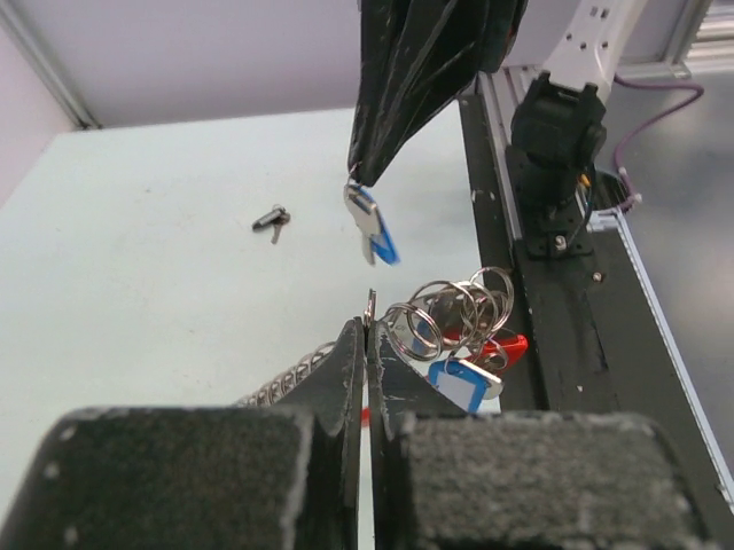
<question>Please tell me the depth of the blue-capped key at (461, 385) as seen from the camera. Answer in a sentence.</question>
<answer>It's about 17.8 cm away.</answer>
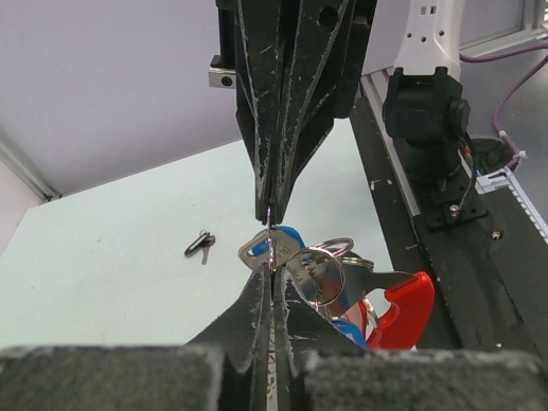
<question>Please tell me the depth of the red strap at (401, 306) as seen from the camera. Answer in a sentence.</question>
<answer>It's about 18.4 cm away.</answer>
